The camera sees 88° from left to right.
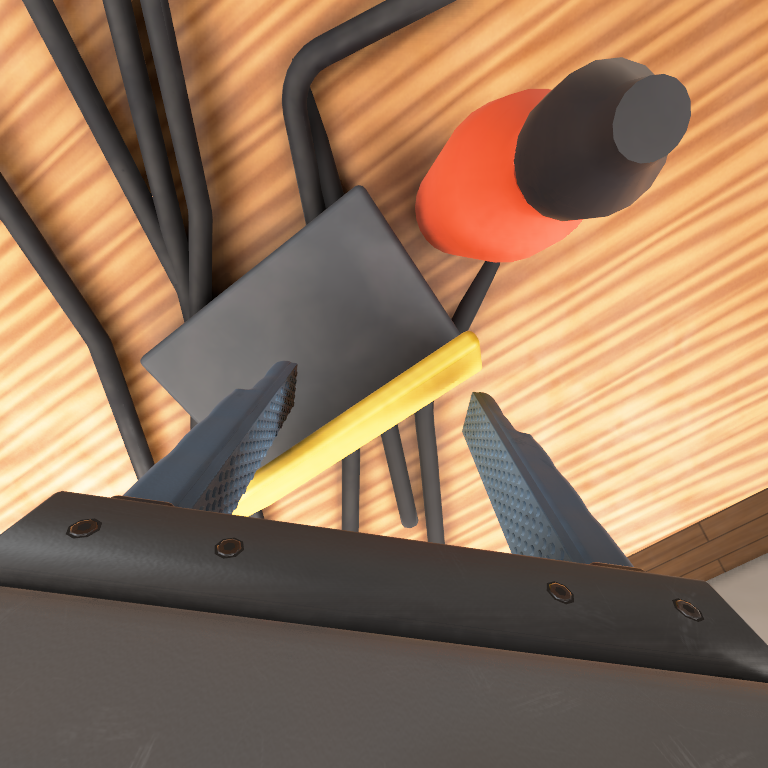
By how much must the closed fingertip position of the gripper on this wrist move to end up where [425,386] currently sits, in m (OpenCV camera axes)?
(0.018, -0.006, -0.042)

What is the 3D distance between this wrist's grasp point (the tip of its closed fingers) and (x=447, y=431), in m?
0.150

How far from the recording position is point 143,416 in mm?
338

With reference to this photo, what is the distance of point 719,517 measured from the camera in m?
1.270

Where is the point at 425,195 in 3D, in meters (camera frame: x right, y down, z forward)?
(0.022, -0.102, 0.214)

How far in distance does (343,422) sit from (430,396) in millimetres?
87

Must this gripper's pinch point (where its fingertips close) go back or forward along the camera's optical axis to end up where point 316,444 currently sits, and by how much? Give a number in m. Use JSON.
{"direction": "back", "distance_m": 0.048}

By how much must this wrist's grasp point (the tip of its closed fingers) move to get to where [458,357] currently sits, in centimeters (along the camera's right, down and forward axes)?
(2.9, -1.7, -6.0)

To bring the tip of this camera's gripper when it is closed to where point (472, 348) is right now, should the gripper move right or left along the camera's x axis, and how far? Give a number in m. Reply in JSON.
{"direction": "right", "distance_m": 0.034}

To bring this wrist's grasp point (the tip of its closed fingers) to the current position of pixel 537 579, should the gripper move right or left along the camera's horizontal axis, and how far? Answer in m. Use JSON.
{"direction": "right", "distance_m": 0.029}

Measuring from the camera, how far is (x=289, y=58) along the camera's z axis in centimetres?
25.4

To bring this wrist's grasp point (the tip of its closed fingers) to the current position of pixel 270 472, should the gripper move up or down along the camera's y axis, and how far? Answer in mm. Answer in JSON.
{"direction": "down", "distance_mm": 29}

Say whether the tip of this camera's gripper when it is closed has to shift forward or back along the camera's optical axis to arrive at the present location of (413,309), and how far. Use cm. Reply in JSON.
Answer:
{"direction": "forward", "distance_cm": 6.2}

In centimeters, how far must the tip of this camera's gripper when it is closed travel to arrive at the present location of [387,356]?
7.8

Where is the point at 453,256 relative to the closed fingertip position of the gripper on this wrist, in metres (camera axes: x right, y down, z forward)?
(0.053, -0.102, 0.086)

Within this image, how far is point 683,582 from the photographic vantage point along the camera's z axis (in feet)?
0.258

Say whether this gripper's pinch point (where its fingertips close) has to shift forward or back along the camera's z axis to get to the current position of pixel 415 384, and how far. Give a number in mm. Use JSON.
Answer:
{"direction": "back", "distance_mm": 57}

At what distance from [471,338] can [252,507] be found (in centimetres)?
16.5

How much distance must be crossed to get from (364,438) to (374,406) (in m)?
0.088

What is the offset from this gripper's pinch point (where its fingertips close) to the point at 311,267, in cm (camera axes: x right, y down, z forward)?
(-4.7, -8.4, 5.2)
